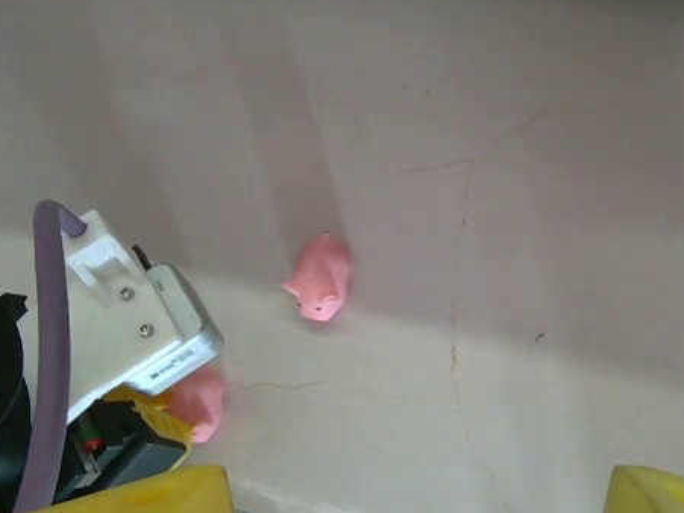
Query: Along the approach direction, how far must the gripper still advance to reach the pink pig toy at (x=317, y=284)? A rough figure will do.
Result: about 22 centimetres
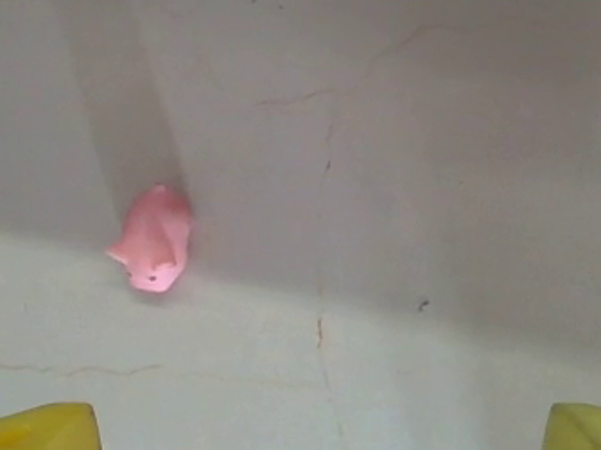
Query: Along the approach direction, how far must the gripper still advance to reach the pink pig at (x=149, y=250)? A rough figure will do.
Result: about 20 centimetres
